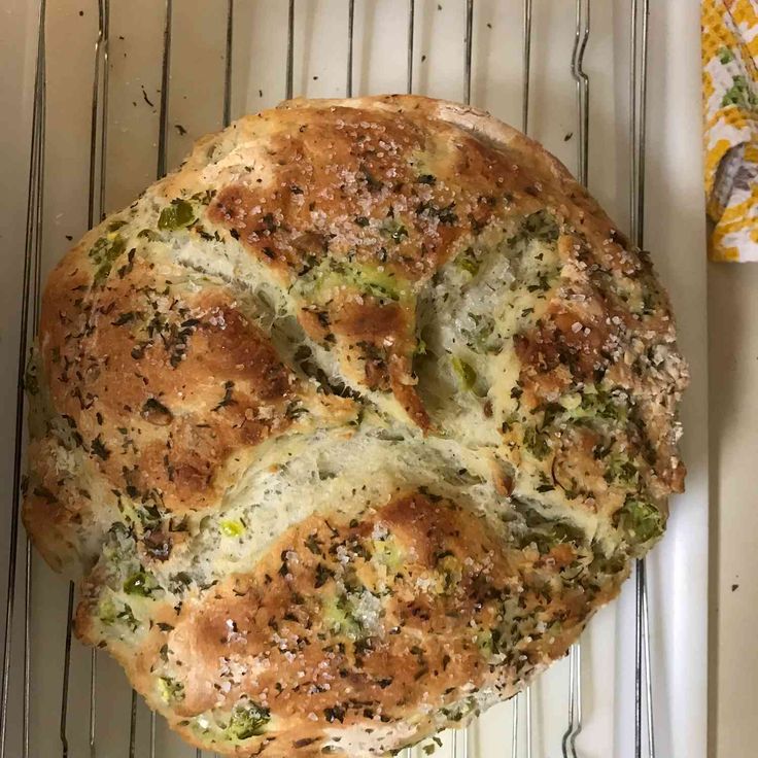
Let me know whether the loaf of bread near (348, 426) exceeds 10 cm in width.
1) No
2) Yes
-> 2
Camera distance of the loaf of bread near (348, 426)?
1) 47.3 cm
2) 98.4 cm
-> 1
